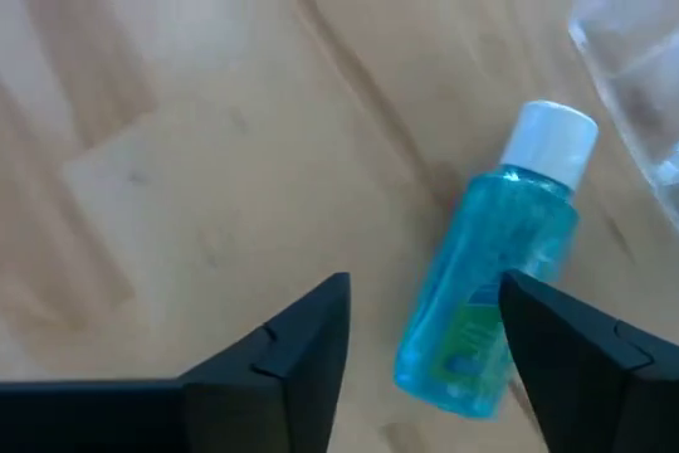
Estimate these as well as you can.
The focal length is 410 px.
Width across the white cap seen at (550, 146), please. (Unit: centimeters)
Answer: About 2.3 centimeters, judging by the image.
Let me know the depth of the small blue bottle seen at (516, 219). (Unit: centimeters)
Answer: Somewhere near 11.2 centimeters.
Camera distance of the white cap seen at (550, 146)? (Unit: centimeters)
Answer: 11.3 centimeters, roughly.
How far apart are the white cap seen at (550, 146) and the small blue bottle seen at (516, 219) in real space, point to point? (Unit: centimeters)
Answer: They're about 2.2 centimeters apart.
